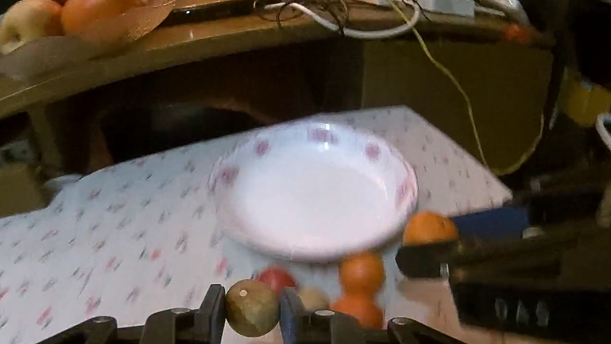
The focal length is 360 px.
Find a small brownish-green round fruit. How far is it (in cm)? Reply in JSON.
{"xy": [252, 309], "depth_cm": 14.2}
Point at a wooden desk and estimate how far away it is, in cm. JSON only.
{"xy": [202, 40], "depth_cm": 34.4}
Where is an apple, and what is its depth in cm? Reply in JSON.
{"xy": [30, 24], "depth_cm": 27.7}
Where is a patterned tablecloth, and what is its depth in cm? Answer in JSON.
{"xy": [96, 233], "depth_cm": 32.5}
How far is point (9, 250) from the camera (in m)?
0.32
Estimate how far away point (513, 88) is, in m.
0.47
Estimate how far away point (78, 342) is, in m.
0.08
